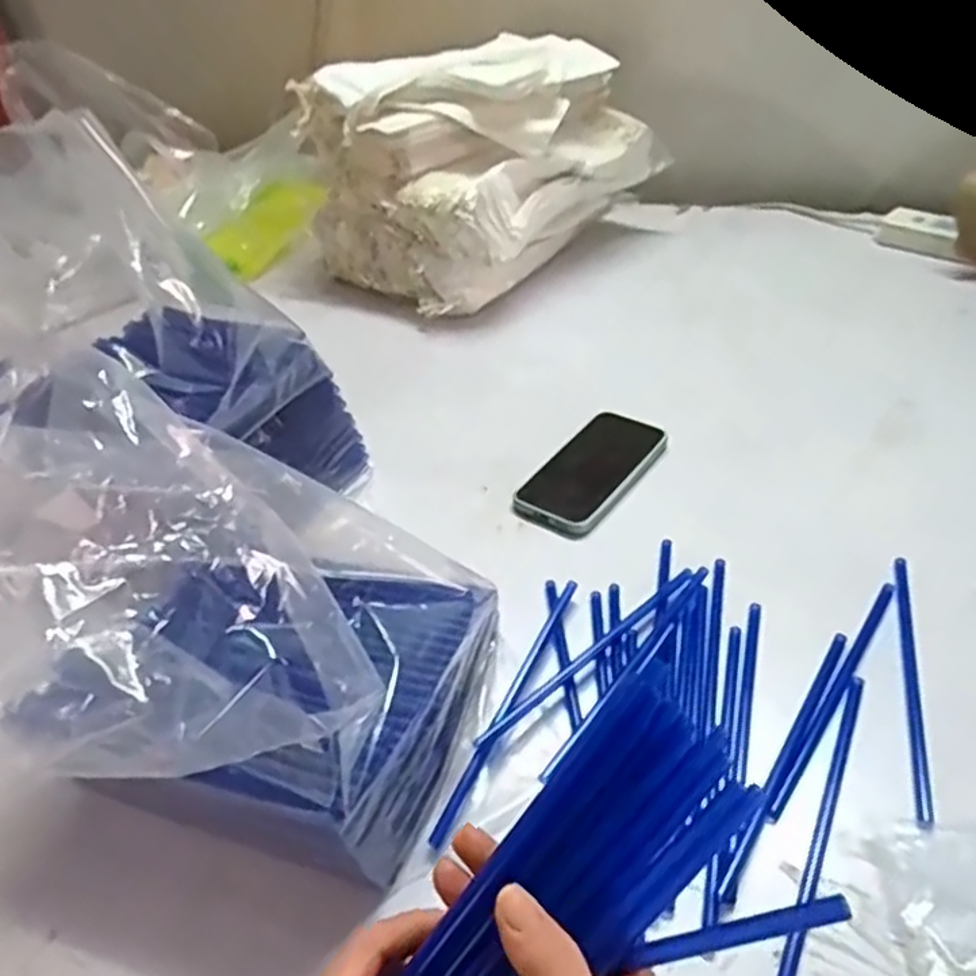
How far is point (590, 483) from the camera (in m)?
0.712
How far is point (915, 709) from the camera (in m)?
0.525
